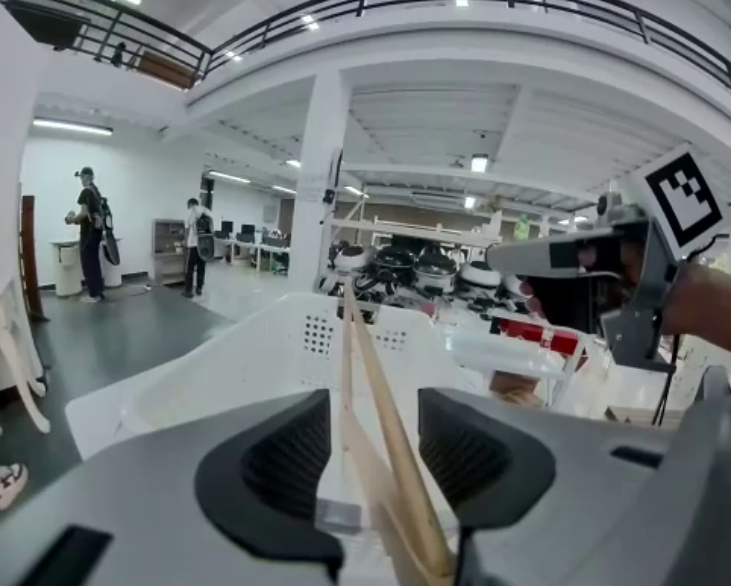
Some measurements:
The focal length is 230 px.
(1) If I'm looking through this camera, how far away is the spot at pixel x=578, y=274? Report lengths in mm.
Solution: That's 133mm.
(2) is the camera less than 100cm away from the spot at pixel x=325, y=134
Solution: no
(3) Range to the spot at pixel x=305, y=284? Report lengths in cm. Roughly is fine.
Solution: Approximately 179cm.
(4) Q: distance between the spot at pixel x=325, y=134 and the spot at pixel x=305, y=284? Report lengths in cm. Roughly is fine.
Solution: Roughly 117cm in a straight line.
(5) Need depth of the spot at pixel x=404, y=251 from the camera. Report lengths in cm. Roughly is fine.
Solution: Approximately 164cm.
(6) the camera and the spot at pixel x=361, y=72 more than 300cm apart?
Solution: no
